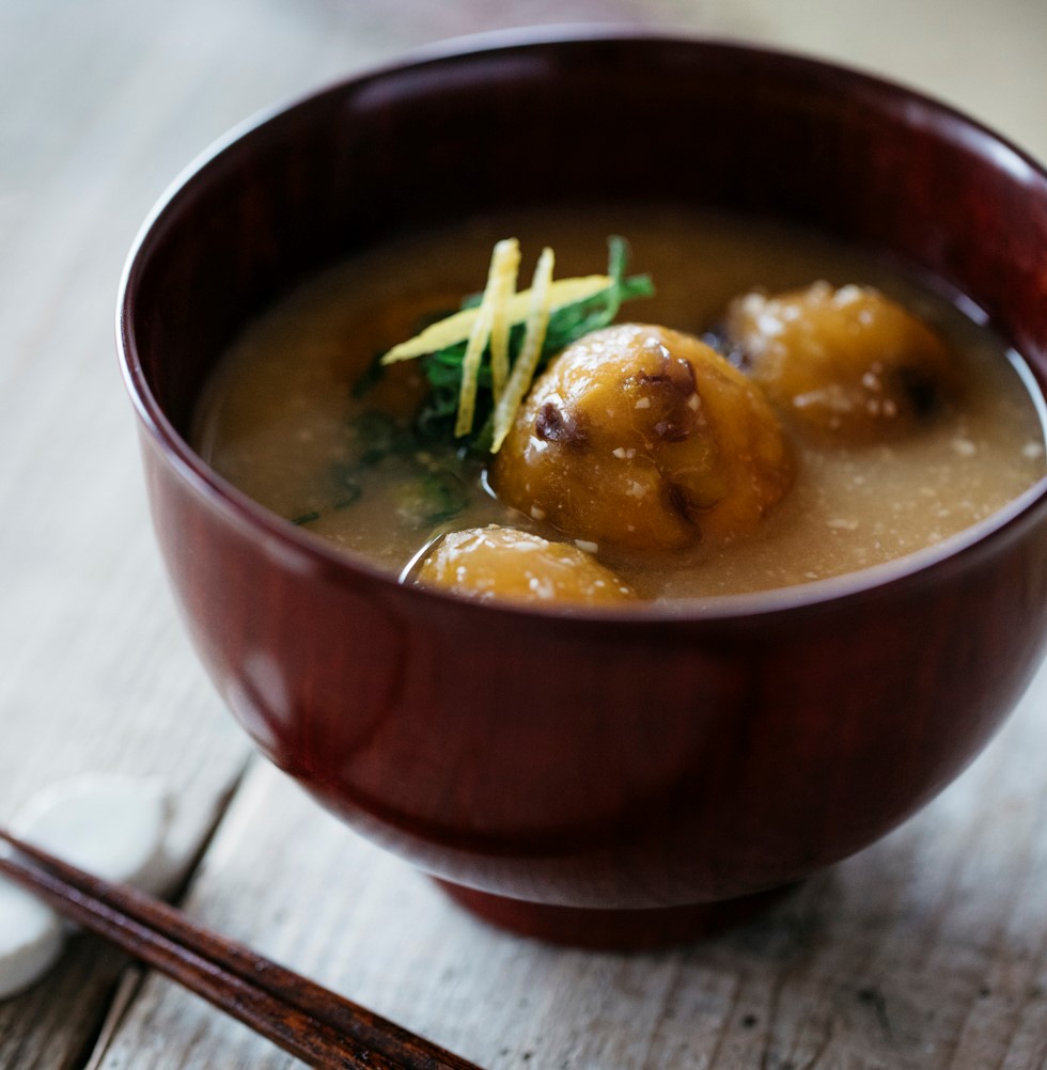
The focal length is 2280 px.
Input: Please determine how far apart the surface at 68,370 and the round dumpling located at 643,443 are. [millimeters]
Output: Approximately 132 millimetres.
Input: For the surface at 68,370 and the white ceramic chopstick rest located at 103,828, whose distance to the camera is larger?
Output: The surface at 68,370.
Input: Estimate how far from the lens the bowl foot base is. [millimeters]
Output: Approximately 288 millimetres.
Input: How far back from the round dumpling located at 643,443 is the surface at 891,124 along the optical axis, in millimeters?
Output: Approximately 43 millimetres.
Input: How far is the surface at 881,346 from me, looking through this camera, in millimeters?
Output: Approximately 306 millimetres.
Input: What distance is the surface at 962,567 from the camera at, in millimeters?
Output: Approximately 235 millimetres.
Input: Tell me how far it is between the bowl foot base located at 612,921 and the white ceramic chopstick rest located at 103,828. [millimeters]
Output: Approximately 69 millimetres.
